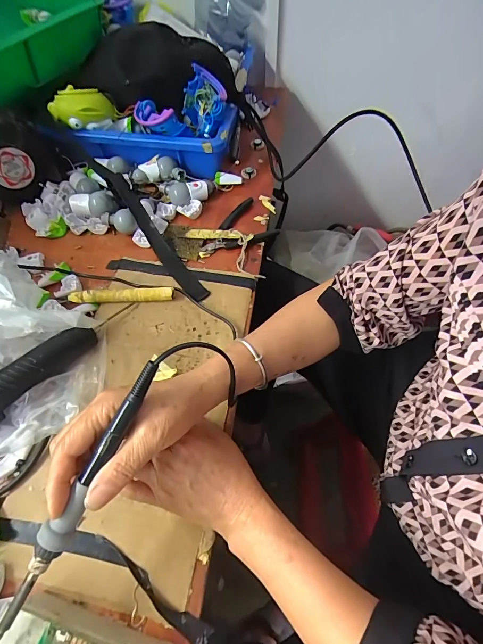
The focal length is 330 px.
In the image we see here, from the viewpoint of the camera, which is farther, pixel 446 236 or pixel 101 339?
pixel 101 339

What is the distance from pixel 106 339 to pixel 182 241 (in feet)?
0.600

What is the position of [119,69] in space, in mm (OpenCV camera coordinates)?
(-170, -353, 466)

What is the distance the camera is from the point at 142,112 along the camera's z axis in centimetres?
50.2

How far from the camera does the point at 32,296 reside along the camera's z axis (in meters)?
0.362

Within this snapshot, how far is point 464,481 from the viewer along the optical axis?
234 millimetres

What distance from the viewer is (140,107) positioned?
1.655ft

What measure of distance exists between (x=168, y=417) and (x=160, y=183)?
42.2cm

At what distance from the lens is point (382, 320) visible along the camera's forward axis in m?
0.354

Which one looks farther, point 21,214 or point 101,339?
point 21,214

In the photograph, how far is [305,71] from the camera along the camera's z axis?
0.800 metres

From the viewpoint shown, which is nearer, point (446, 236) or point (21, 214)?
point (446, 236)

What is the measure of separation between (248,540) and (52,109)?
609 mm

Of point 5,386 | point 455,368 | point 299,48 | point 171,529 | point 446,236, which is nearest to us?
point 455,368

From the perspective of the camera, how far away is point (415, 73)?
88.0 cm

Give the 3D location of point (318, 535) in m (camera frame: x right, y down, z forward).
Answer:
(0.192, 0.532, 0.831)

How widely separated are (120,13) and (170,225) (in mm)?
370

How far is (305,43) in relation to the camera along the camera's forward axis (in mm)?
769

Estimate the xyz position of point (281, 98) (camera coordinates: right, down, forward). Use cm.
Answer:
(8.6, -48.3, 72.0)

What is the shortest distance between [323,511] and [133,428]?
0.786 m

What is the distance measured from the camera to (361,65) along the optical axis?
85.3cm

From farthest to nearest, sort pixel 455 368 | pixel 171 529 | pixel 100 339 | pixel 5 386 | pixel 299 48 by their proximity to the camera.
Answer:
pixel 299 48, pixel 100 339, pixel 5 386, pixel 171 529, pixel 455 368

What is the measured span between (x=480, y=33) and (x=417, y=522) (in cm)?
116.9
